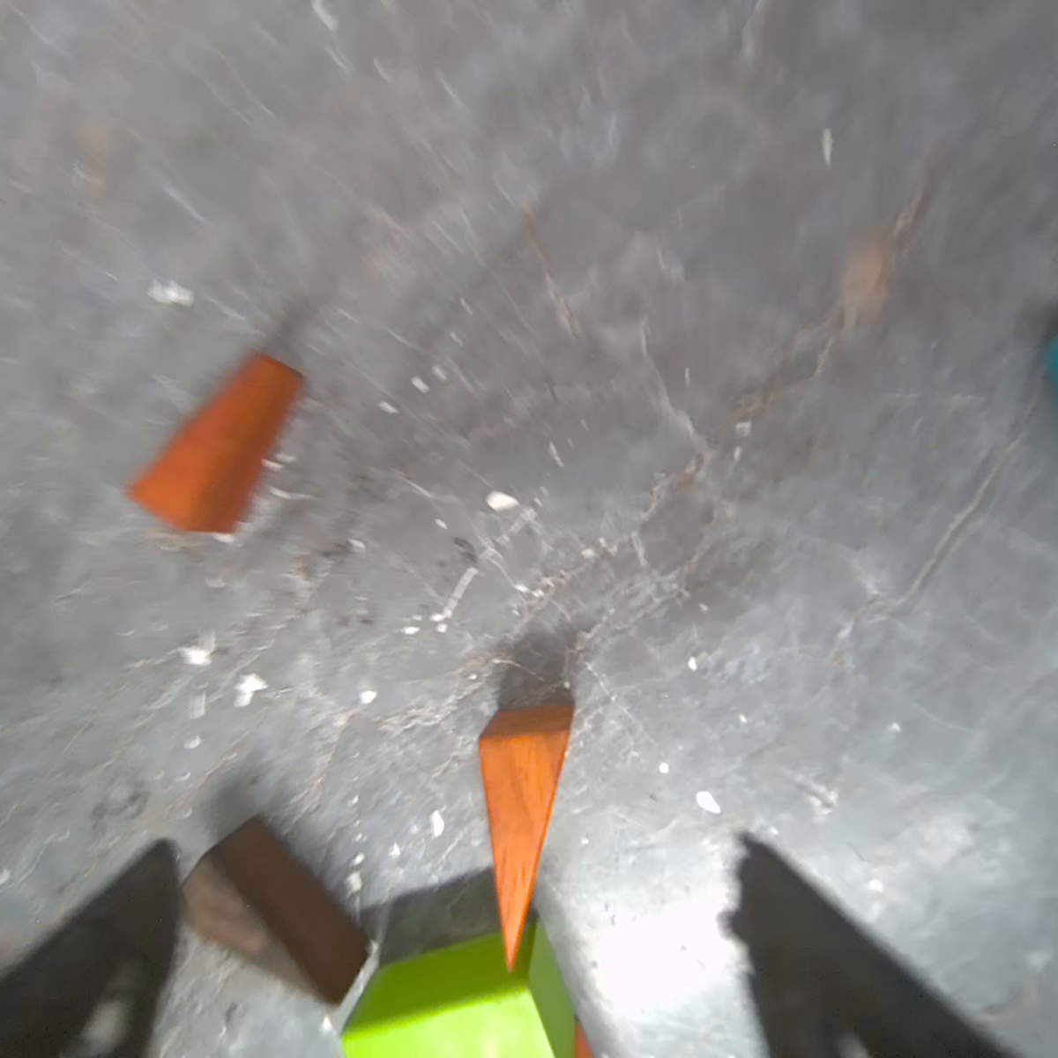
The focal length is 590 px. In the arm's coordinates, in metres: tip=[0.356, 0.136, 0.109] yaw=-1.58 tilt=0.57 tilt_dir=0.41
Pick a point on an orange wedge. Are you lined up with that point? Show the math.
Orange wedge: at (525, 796)
Spot straight below the gripper: (537, 745)
Gap right in the image ≈ -0.004 m
Gap up in the image ≈ -0.013 m
Image right, in the arm's axes = (cos(yaw), sin(yaw)) = (cos(-1.58), sin(-1.58)) = (-0.009, -1.000)
Image up, in the arm's axes = (-sin(yaw), cos(yaw)) = (1.000, -0.009)
Move = gap right * image right + gap up * image up = -0.004 * (-0.009, -1.000) + (-0.013) * (1.000, -0.009) = (-0.013, 0.004) m
Target = tip + move = (0.356, 0.136) + (-0.013, 0.004) = (0.343, 0.140) m
Distance to move = sqrt((-0.013)^2 + 0.004^2) = 0.014 m
Lined up (within 0.02 m)? 0.014 < 0.02, so yes
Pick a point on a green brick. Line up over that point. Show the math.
Green brick: at (450, 1008)
Spot straight below the gripper: (537, 745)
Gap right in the image ≈ -0.024 m
Gap up in the image ≈ -0.070 m
Image right, in the arm's axes = (cos(yaw), sin(yaw)) = (cos(-1.58), sin(-1.58)) = (-0.009, -1.000)
Image up, in the arm's axes = (-sin(yaw), cos(yaw)) = (1.000, -0.009)
Move = gap right * image right + gap up * image up = -0.024 * (-0.009, -1.000) + (-0.070) * (1.000, -0.009) = (-0.070, 0.025) m
Target = tip + move = (0.356, 0.136) + (-0.070, 0.025) = (0.286, 0.161) m
Distance to move = sqrt((-0.070)^2 + 0.025^2) = 0.074 m
Lined up already (within 0.02 m)? 0.074 >= 0.02, so no
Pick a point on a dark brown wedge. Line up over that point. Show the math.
Dark brown wedge: at (269, 902)
Spot straight below the gripper: (537, 745)
Gap right in the image ≈ -0.085 m
Gap up in the image ≈ -0.055 m
Image right, in the arm's axes = (cos(yaw), sin(yaw)) = (cos(-1.58), sin(-1.58)) = (-0.009, -1.000)
Image up, in the arm's axes = (-sin(yaw), cos(yaw)) = (1.000, -0.009)
Move = gap right * image right + gap up * image up = -0.085 * (-0.009, -1.000) + (-0.055) * (1.000, -0.009) = (-0.054, 0.085) m
Target = tip + move = (0.356, 0.136) + (-0.054, 0.085) = (0.302, 0.221) m
Distance to move = sqrt((-0.054)^2 + 0.085^2) = 0.101 m
Lined up already (within 0.02 m)? 0.101 >= 0.02, so no
